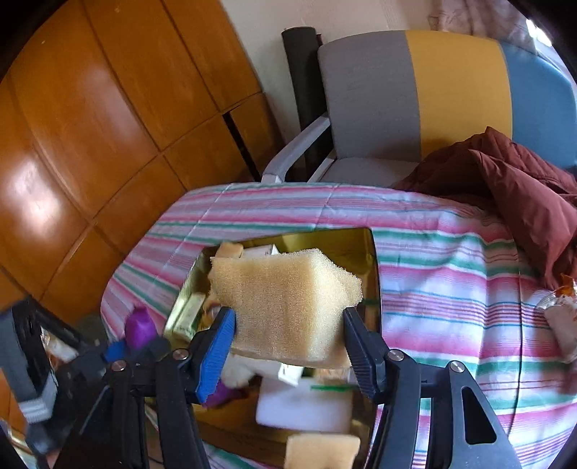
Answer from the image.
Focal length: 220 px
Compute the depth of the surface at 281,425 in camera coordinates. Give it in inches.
6.7 in
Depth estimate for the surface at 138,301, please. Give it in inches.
16.8 in
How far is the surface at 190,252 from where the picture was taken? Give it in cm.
47.0 cm
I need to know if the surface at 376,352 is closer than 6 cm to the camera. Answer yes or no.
no
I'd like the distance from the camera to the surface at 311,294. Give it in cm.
10.2 cm
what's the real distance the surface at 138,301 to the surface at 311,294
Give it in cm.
49.1 cm
